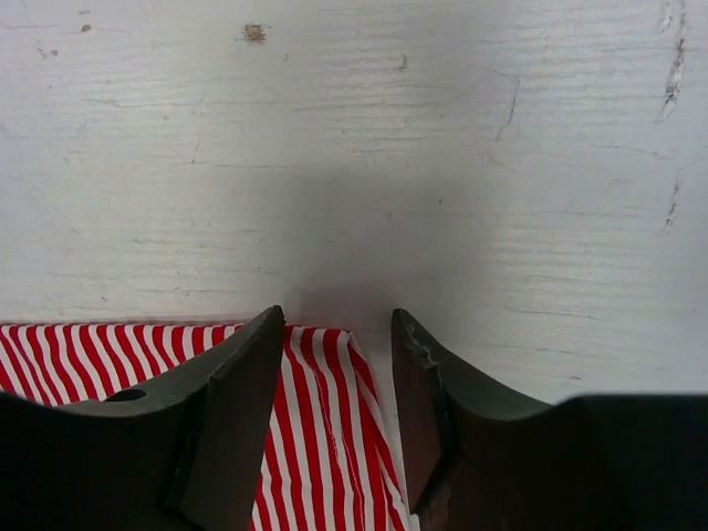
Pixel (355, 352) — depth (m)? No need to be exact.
0.15 m.
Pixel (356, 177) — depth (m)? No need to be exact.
0.13 m.
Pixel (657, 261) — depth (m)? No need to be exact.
0.12 m.
